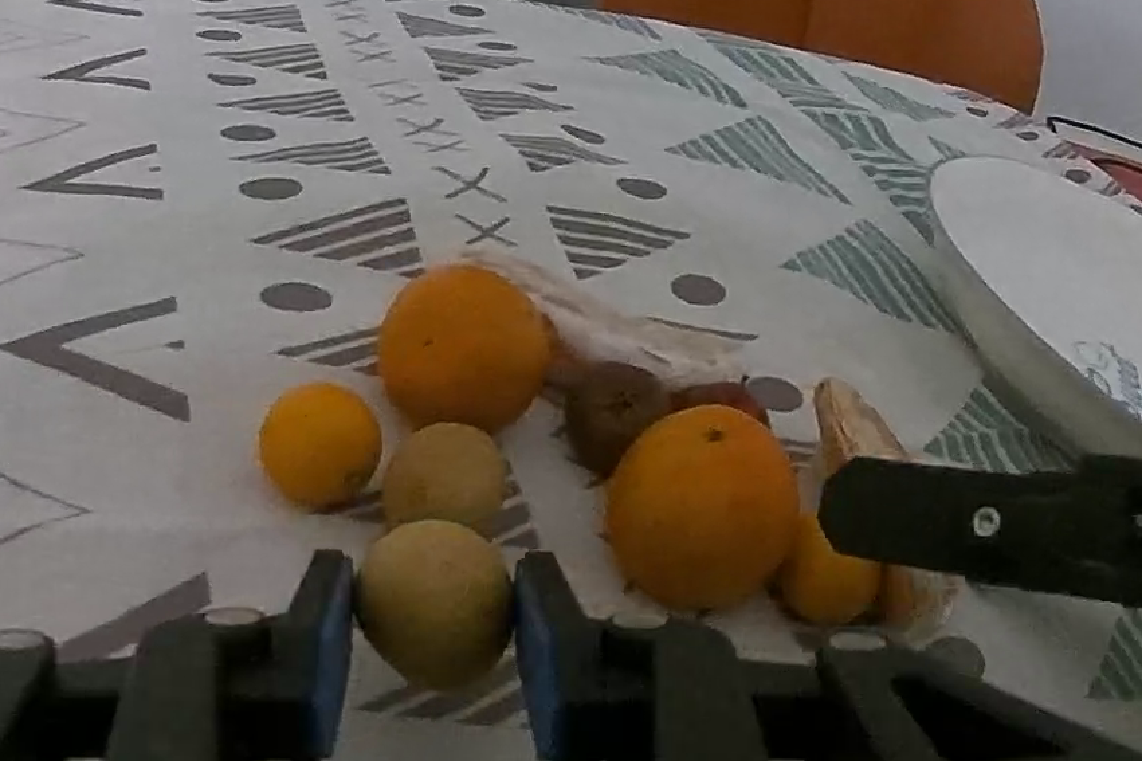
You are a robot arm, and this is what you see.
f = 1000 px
[request] In standard pixel coordinates, does the small round orange fruit at (318, 446) have a smaller x-coordinate than the brown fruit at (609, 403)?
[reply] Yes
[request] Suppose a pointer is wrongly resting on the small round orange fruit at (318, 446) instead of the brown fruit at (609, 403). To fix it, should it slide right or left in the picture?
[reply] Right
[request] Which direction of camera yaw, left or right, would take the plate at (1131, 342) farther from the middle of the image?
[reply] Left
